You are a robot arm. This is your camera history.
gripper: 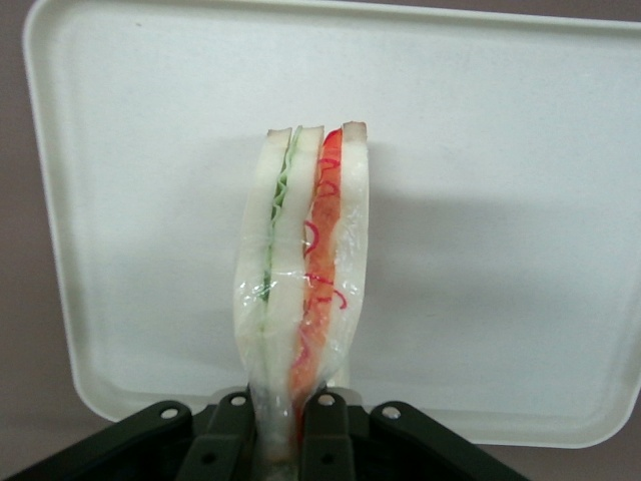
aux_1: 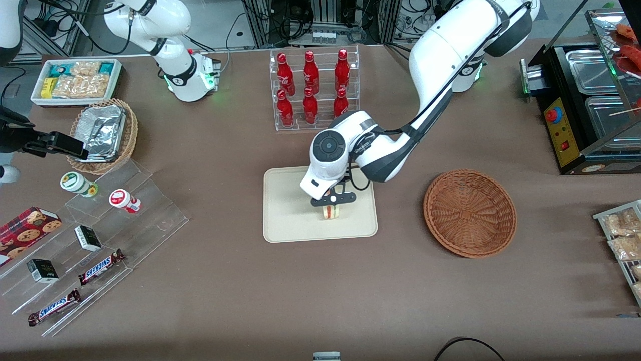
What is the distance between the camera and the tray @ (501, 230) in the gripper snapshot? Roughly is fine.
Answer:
Looks like 0.24 metres.
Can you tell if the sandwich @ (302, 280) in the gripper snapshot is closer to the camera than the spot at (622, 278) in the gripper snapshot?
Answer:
yes
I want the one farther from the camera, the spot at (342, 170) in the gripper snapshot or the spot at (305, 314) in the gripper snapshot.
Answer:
The spot at (342, 170) in the gripper snapshot, by depth.
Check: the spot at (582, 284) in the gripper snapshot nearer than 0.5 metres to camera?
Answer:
yes
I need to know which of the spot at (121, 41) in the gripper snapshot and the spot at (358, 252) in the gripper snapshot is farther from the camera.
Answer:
The spot at (121, 41) in the gripper snapshot, it's more distant.
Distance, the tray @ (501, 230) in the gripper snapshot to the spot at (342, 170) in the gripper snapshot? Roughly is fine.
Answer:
Best guess: 0.12 metres.
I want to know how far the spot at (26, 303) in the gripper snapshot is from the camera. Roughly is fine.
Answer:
Its depth is about 0.26 metres.
